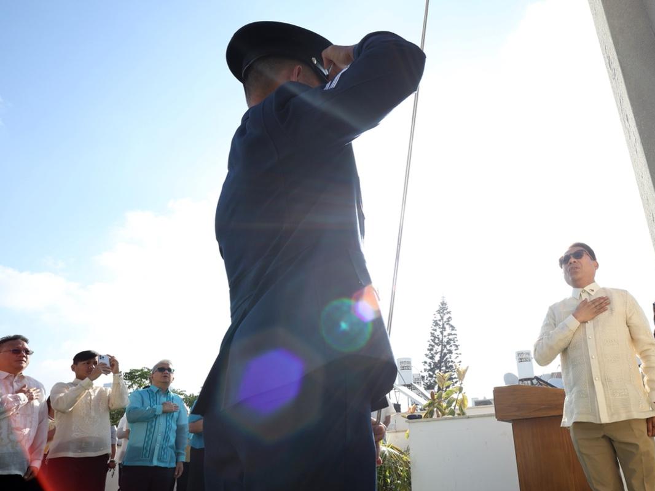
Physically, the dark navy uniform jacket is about 85 centimetres in length.
